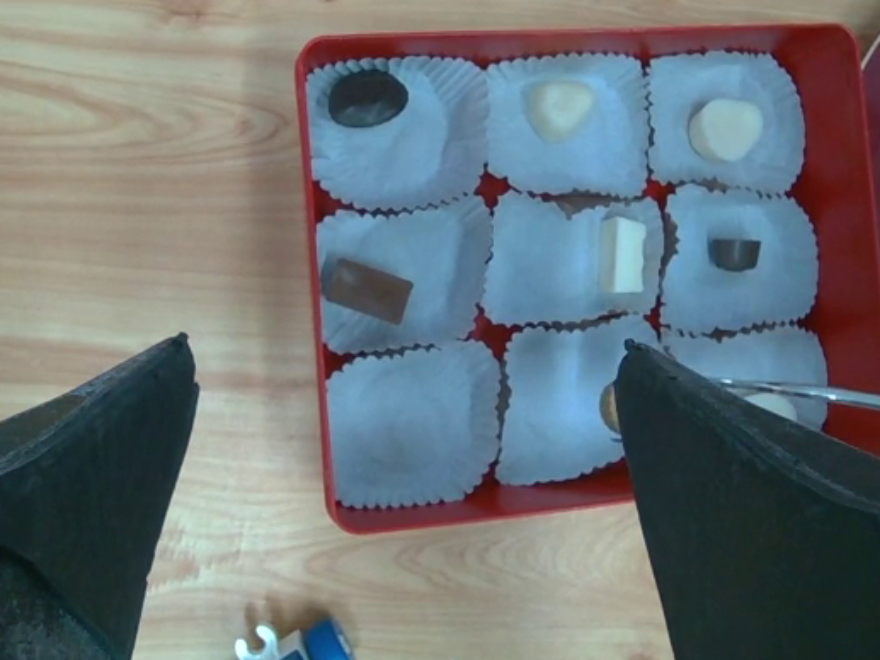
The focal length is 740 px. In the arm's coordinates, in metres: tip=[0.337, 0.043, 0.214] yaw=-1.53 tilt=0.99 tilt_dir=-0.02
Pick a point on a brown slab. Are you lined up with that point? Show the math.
Brown slab: pixel (366, 290)
Going straight down, the gripper lands at: (361, 345)
Error right in the image: about 0.002 m
Error up in the image: about 0.025 m
Image right, in the arm's axes = (cos(yaw), sin(yaw)) = (cos(-1.53), sin(-1.53)) = (0.041, -0.999)
Image up, in the arm's axes = (-sin(yaw), cos(yaw)) = (0.999, 0.041)
Move = error right * image right + error up * image up = 0.002 * (0.041, -0.999) + 0.025 * (0.999, 0.041) = (0.025, -0.001) m
Goal = tip + move = (0.337, 0.043) + (0.025, -0.001) = (0.362, 0.042) m
Length of the move = sqrt(0.025^2 + (-0.001)^2) = 0.025 m
Lined up (within 0.02 m)? 0.025 >= 0.02, so no
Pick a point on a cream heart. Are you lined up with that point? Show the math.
Cream heart: pixel (559, 109)
Going straight down, the gripper lands at: (361, 345)
Error right in the image: about 0.091 m
Error up in the image: about 0.112 m
Image right, in the arm's axes = (cos(yaw), sin(yaw)) = (cos(-1.53), sin(-1.53)) = (0.041, -0.999)
Image up, in the arm's axes = (-sin(yaw), cos(yaw)) = (0.999, 0.041)
Move = error right * image right + error up * image up = 0.091 * (0.041, -0.999) + 0.112 * (0.999, 0.041) = (0.116, -0.086) m
Goal = tip + move = (0.337, 0.043) + (0.116, -0.086) = (0.453, -0.043) m
Length of the move = sqrt(0.116^2 + (-0.086)^2) = 0.144 m
Lined up (within 0.02 m)? 0.144 >= 0.02, so no
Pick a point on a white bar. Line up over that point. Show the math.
White bar: pixel (620, 254)
Going straight down, the gripper lands at: (361, 345)
Error right in the image: about 0.120 m
Error up in the image: about 0.043 m
Image right, in the arm's axes = (cos(yaw), sin(yaw)) = (cos(-1.53), sin(-1.53)) = (0.041, -0.999)
Image up, in the arm's axes = (-sin(yaw), cos(yaw)) = (0.999, 0.041)
Move = error right * image right + error up * image up = 0.120 * (0.041, -0.999) + 0.043 * (0.999, 0.041) = (0.048, -0.118) m
Goal = tip + move = (0.337, 0.043) + (0.048, -0.118) = (0.385, -0.075) m
Length of the move = sqrt(0.048^2 + (-0.118)^2) = 0.127 m
Already lined up (within 0.02 m)? 0.127 >= 0.02, so no
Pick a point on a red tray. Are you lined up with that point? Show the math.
Red tray: pixel (850, 218)
Going straight down, the gripper lands at: (361, 345)
Error right in the image: about 0.225 m
Error up in the image: about 0.061 m
Image right, in the arm's axes = (cos(yaw), sin(yaw)) = (cos(-1.53), sin(-1.53)) = (0.041, -0.999)
Image up, in the arm's axes = (-sin(yaw), cos(yaw)) = (0.999, 0.041)
Move = error right * image right + error up * image up = 0.225 * (0.041, -0.999) + 0.061 * (0.999, 0.041) = (0.070, -0.222) m
Goal = tip + move = (0.337, 0.043) + (0.070, -0.222) = (0.407, -0.179) m
Length of the move = sqrt(0.070^2 + (-0.222)^2) = 0.233 m
Lined up (within 0.02 m)? 0.233 >= 0.02, so no
